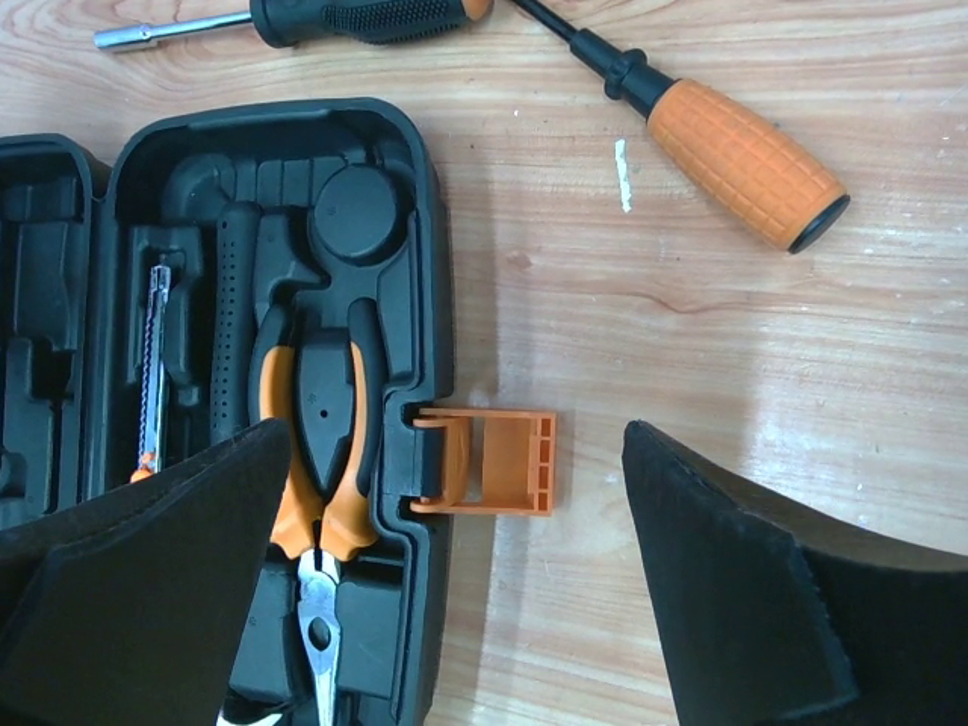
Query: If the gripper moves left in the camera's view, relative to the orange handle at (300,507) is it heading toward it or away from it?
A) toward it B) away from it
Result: A) toward it
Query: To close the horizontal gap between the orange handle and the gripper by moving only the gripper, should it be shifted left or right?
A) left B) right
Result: A) left
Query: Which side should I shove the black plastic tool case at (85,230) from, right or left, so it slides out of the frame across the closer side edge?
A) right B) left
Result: A) right
